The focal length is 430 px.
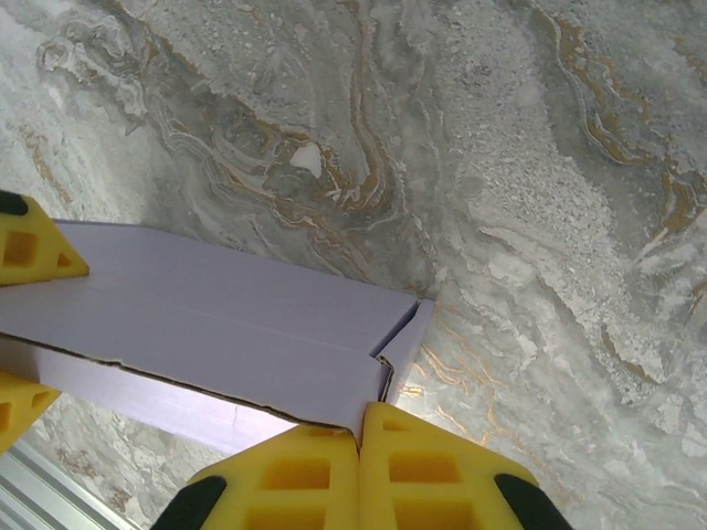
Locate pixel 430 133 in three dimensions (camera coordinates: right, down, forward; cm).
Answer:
(4.2, -7.4, 24.2)

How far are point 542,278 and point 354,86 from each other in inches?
5.99

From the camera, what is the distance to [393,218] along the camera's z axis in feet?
0.82

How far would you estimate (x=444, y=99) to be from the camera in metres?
0.24

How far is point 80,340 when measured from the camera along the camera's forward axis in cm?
10.8

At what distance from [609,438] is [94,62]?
399mm

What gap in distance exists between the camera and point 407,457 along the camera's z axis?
2.82 inches

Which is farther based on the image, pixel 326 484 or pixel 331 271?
pixel 331 271

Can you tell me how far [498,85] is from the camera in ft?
0.76

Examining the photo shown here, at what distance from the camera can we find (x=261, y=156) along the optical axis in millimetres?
269

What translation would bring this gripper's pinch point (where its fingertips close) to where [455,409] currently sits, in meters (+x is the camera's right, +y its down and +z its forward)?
(0.057, 0.047, 0.153)

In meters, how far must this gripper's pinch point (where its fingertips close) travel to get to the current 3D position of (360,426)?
0.01

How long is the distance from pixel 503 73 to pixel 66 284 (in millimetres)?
224

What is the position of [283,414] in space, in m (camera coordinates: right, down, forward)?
(-0.014, 0.030, 0.086)

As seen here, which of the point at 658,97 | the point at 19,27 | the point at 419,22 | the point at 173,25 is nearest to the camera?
the point at 658,97

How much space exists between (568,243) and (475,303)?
0.189 feet

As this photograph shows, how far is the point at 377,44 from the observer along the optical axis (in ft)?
0.81

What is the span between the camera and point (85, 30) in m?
0.30

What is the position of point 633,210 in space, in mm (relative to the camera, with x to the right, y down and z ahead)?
(142, -28, 217)

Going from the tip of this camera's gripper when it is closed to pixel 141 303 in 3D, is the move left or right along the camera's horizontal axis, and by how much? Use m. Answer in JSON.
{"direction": "left", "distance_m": 0.069}

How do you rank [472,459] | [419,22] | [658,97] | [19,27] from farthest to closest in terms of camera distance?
[19,27], [419,22], [658,97], [472,459]

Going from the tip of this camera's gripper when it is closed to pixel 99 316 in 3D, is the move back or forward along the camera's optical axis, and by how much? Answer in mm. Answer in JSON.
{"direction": "forward", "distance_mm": 28}

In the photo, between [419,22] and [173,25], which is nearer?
[419,22]

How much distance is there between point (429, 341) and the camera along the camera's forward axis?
0.25 metres

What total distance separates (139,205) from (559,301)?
272 millimetres

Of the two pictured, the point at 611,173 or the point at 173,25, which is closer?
the point at 611,173

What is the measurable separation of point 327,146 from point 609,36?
157mm
